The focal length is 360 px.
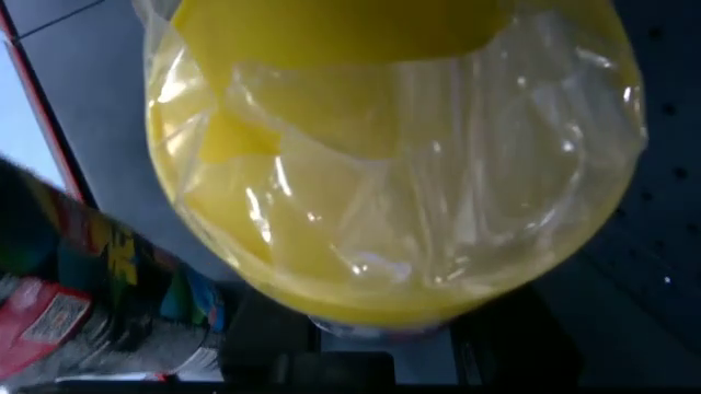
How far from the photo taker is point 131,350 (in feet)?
0.52

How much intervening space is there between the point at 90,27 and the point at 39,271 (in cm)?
45.5

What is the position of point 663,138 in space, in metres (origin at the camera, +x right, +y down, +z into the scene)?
(0.154, -0.031, 0.174)

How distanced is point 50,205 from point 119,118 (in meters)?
0.28

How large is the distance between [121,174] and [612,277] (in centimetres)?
40.8

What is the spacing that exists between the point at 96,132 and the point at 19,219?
0.29m

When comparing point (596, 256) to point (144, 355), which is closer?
point (144, 355)

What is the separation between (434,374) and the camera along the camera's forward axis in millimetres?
232

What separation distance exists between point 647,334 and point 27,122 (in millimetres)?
577

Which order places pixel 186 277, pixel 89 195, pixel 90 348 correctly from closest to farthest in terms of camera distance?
1. pixel 90 348
2. pixel 186 277
3. pixel 89 195

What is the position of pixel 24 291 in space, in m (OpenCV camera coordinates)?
(-0.095, 0.027, 0.106)

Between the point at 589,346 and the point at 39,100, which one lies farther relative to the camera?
the point at 39,100

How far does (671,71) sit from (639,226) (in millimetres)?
96

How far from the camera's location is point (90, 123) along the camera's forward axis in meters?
0.36

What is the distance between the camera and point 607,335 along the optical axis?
23.7 centimetres

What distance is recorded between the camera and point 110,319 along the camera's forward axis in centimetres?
14.0

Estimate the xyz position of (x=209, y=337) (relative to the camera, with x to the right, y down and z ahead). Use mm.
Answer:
(-85, 85, 220)

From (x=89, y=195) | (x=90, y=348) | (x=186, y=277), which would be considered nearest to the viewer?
(x=90, y=348)

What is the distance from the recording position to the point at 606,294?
0.25 meters

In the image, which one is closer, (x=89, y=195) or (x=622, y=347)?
(x=622, y=347)

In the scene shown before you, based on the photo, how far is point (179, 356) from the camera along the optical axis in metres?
0.20

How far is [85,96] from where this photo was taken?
1.238 feet

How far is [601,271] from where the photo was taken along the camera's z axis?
25.3 centimetres
